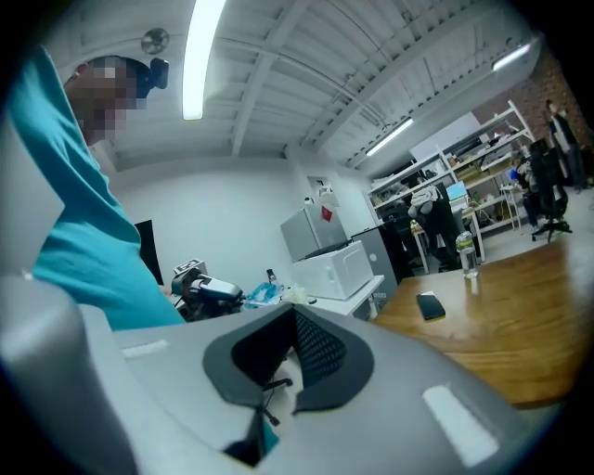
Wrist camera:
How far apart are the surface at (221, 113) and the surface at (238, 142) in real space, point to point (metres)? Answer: 0.430
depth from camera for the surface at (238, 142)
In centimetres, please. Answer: 158.6
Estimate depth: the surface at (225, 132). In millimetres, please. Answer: 1516
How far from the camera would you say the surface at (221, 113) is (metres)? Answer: 1.260
